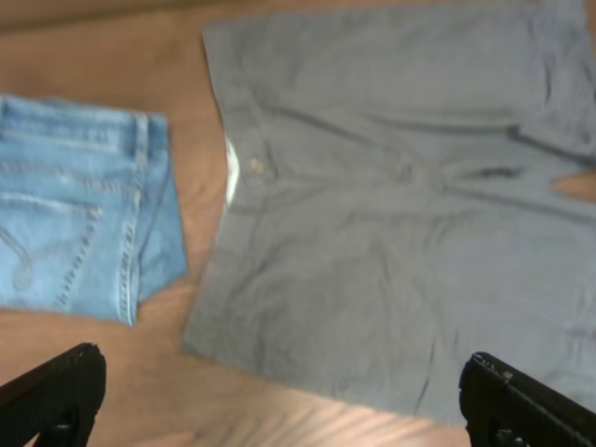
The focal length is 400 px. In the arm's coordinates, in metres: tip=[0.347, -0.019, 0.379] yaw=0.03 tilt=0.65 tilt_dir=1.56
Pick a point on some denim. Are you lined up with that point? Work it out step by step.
Denim: at (67, 247)
Where the gripper would land, going straight down: (274, 315)
Offset right in the picture ≈ -0.233 m
Offset up in the picture ≈ 0.073 m
Picture right, in the arm's axes = (cos(yaw), sin(yaw)) = (cos(0.03), sin(0.03)) = (1.000, 0.030)
Picture up, in the arm's axes = (-sin(yaw), cos(yaw)) = (-0.030, 1.000)
Move = offset right * picture right + offset up * picture up = -0.233 * (1.000, 0.030) + 0.073 * (-0.030, 1.000) = (-0.235, 0.066) m
New position = tip + move = (0.347, -0.019) + (-0.235, 0.066) = (0.112, 0.047) m
Length of the move = sqrt((-0.235)^2 + 0.066^2) = 0.244 m
Lined up (within 0.02 m)? 0.244 >= 0.02, so no
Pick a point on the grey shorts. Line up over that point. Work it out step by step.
Grey shorts: at (406, 256)
Where the gripper would land, going straight down: (274, 315)
Offset right in the picture ≈ 0.161 m
Offset up in the picture ≈ 0.071 m
Picture right, in the arm's axes = (cos(yaw), sin(yaw)) = (cos(0.03), sin(0.03)) = (1.000, 0.030)
Picture up, in the arm's axes = (-sin(yaw), cos(yaw)) = (-0.030, 1.000)
Move = offset right * picture right + offset up * picture up = 0.161 * (1.000, 0.030) + 0.071 * (-0.030, 1.000) = (0.159, 0.076) m
New position = tip + move = (0.347, -0.019) + (0.159, 0.076) = (0.506, 0.057) m
Length of the move = sqrt(0.159^2 + 0.076^2) = 0.176 m
Already lined up (within 0.02 m)? 0.176 >= 0.02, so no
